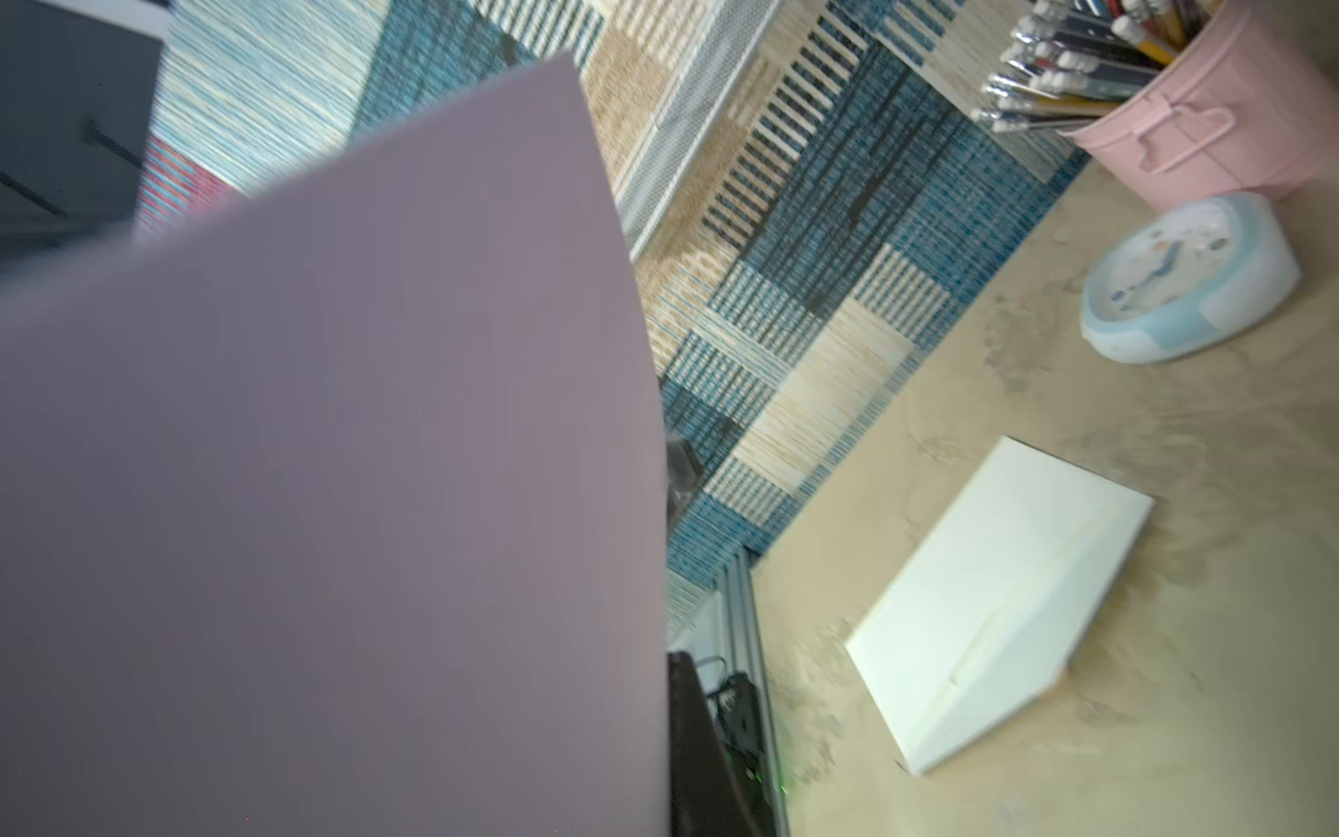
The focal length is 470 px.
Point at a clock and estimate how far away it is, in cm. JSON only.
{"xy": [1188, 278], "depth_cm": 28.5}
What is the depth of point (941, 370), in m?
0.518
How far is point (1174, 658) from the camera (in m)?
0.234
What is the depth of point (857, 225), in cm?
56.8
